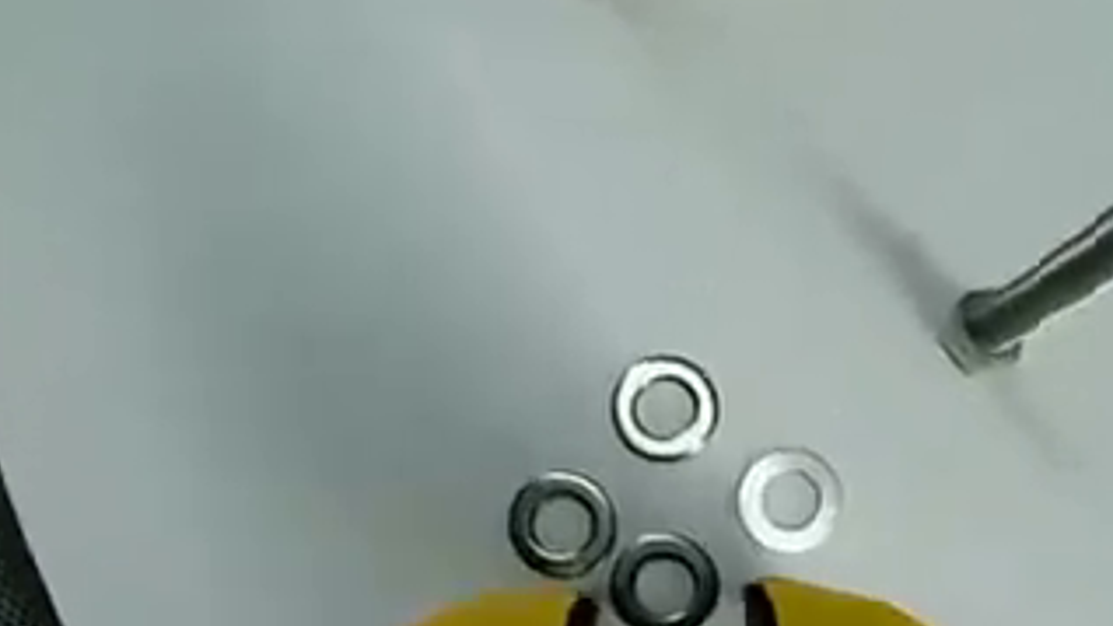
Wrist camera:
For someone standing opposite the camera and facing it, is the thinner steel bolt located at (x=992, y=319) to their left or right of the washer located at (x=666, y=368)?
left
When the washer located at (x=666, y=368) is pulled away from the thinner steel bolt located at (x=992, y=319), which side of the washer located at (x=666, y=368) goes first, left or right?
left
